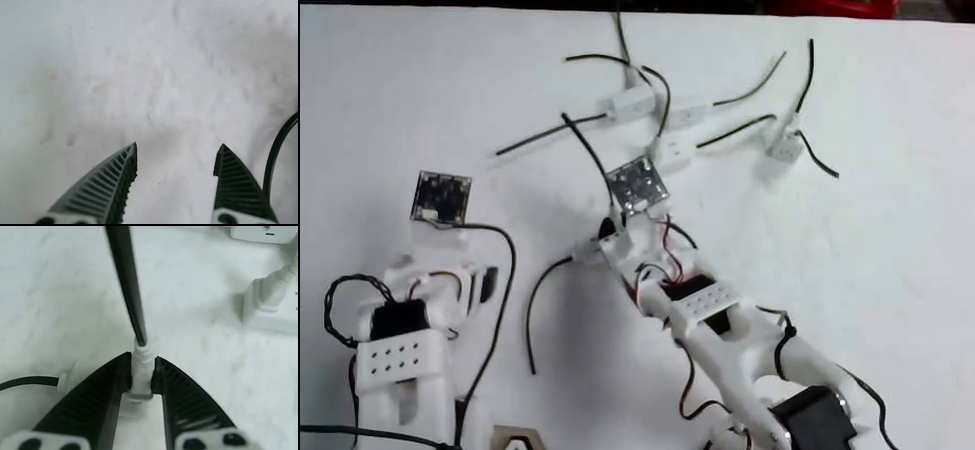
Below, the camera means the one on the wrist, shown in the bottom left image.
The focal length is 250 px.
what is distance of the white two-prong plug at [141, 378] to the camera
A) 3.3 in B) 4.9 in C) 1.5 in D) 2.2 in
B)
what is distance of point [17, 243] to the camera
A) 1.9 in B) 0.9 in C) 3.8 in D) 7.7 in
D)
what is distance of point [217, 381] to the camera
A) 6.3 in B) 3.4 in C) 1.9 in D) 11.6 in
A)
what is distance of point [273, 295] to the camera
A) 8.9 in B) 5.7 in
B)
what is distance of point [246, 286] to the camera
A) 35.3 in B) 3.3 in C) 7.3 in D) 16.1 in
C)
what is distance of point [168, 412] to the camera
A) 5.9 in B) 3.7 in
B)
